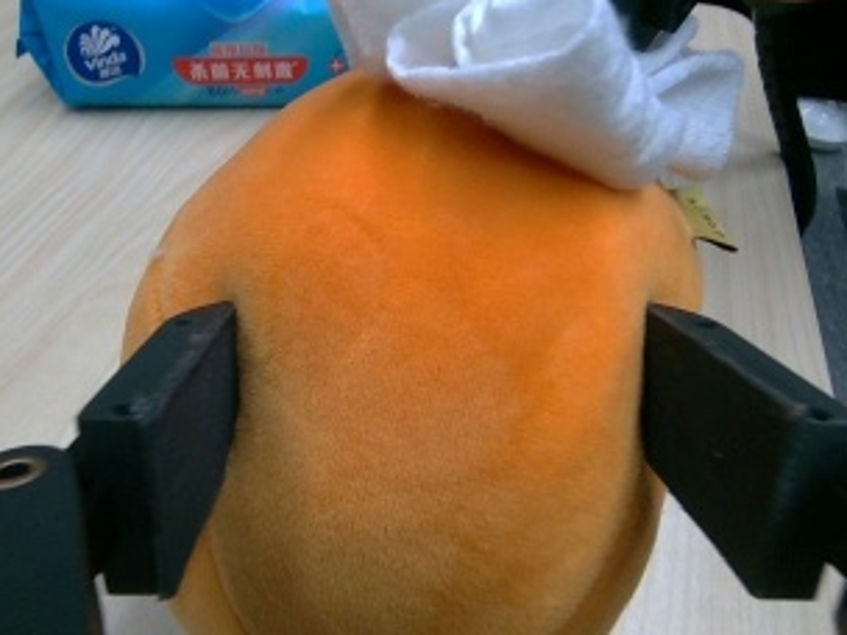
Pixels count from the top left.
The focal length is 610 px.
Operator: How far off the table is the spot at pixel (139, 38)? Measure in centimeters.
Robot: About 4.0 cm.
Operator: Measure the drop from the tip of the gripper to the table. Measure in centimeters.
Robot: About 7.5 cm.
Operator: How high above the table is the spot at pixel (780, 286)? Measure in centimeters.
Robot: About 0.0 cm.
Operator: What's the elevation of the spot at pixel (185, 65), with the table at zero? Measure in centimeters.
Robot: About 2.7 cm.
